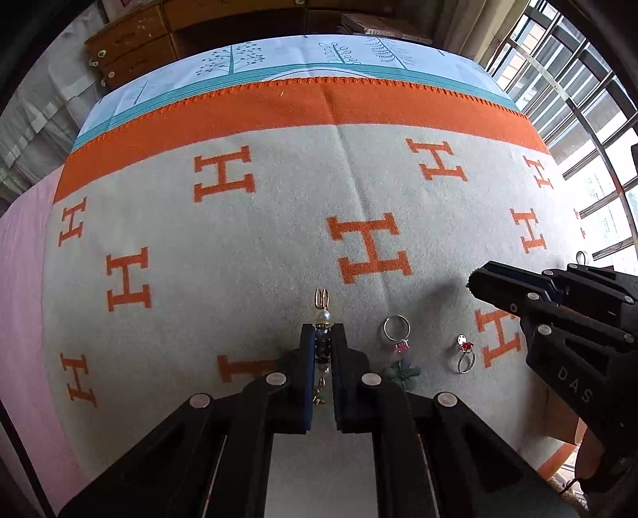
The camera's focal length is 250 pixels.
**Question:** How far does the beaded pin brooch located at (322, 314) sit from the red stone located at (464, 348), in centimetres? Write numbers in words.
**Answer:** Ten centimetres.

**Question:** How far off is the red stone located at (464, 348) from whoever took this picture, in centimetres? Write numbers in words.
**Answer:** Fourteen centimetres.

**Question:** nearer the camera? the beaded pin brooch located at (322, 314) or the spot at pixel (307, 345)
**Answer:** The spot at pixel (307, 345).

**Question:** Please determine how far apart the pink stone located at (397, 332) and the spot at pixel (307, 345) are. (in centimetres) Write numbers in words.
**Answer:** Seven centimetres.

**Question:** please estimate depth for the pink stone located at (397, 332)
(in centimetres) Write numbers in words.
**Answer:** Fourteen centimetres.

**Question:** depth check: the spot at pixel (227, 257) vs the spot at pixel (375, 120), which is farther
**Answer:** The spot at pixel (375, 120).

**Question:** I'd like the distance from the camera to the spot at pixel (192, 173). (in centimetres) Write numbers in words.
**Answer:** Sixteen centimetres.

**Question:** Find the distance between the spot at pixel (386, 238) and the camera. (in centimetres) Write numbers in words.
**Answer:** Sixteen centimetres.

